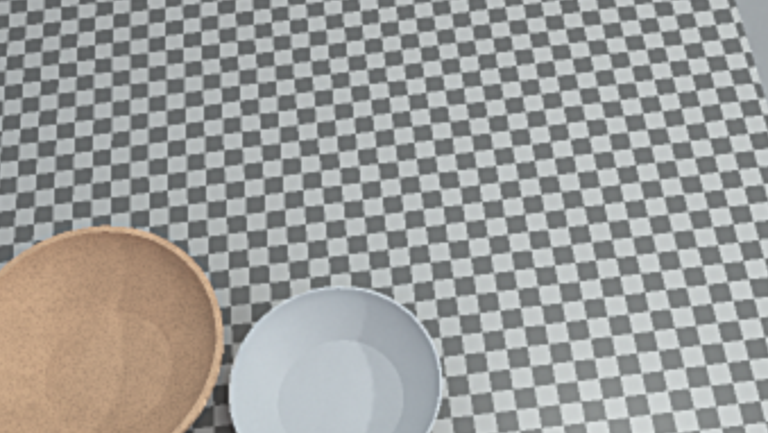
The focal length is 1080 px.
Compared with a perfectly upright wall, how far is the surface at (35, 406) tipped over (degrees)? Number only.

59

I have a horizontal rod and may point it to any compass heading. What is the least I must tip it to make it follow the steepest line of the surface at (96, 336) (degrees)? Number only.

0

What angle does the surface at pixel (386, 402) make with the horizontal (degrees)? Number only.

0

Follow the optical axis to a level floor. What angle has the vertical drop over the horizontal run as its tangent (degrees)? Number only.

62

